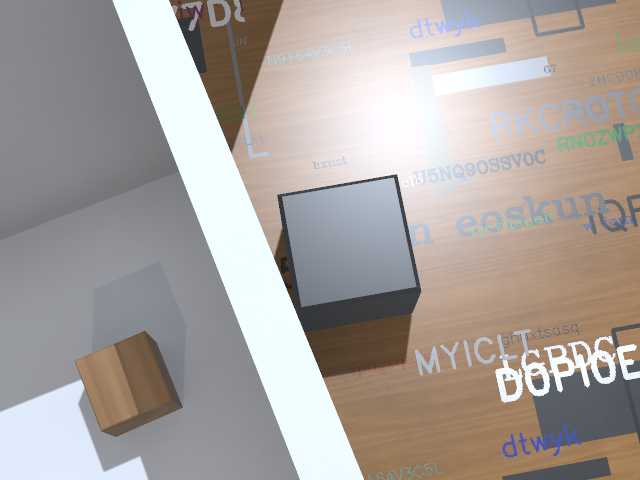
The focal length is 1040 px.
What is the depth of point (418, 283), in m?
0.346
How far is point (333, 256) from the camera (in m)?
0.347
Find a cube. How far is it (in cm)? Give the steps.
Pixel: (349, 253)
Opposite edges: (289, 263), (410, 242)
Span in pixels = sqrt((410 - 289)**2 + (263 - 242)**2) = 123 px
True span ~ 4.1 cm
Depth = focal length * true span / span in pixels = 1040 * 4.1 / 123 = 34.7 cm
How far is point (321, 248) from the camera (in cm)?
34.8
